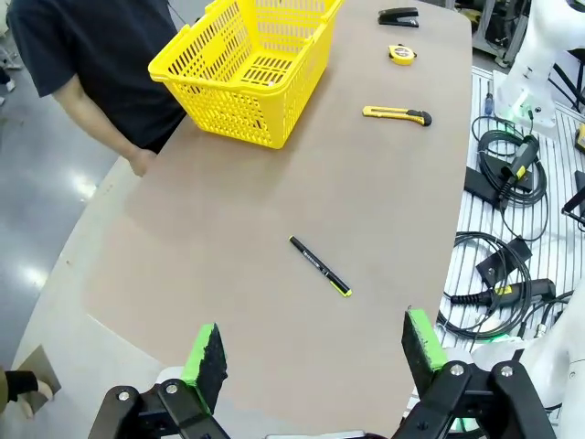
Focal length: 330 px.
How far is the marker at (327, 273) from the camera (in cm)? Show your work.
True size ≈ 13.3 cm
Edges: (290, 236), (349, 295)
Size in pixels = sqrt((349 - 290)^2 + (295 - 236)^2) = 83 px
Depth = focal length * true size / size in pixels = 330 * 13.3 / 83 = 52.9 cm
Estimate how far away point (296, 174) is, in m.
0.60
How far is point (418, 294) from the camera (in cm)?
48.6
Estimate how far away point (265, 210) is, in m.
0.57
